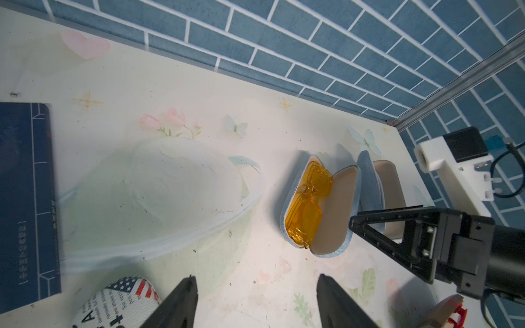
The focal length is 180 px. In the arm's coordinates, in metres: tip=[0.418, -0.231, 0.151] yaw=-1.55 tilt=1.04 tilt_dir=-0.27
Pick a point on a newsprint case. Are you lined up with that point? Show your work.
Newsprint case: at (119, 301)
Spot straight below the gripper: (202, 280)
Error right in the picture: about -0.070 m
Error up in the picture: about -0.015 m
Picture right, in the arm's axes = (cos(yaw), sin(yaw)) = (cos(-1.55), sin(-1.55)) = (0.021, -1.000)
Picture up, in the arm's axes = (-sin(yaw), cos(yaw)) = (1.000, 0.021)
Move = error right * picture right + error up * picture up = -0.070 * (0.021, -1.000) + (-0.015) * (1.000, 0.021) = (-0.016, 0.070) m
New position = tip + move = (0.418, -0.231) + (-0.016, 0.070) = (0.402, -0.161) m
Length of the move = sqrt((-0.016)^2 + 0.070^2) = 0.072 m
Lined up (within 0.02 m)? 0.072 >= 0.02, so no
